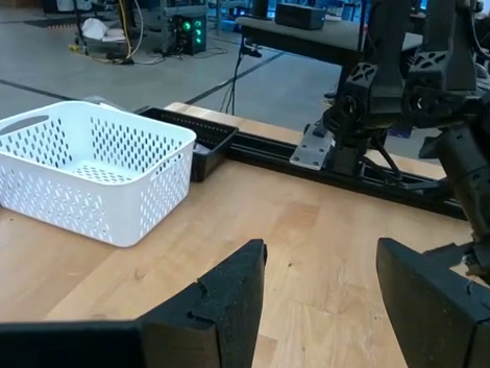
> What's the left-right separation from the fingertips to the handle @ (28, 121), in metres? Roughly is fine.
left: 0.31 metres
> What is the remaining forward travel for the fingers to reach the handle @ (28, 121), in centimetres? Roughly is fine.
29 centimetres
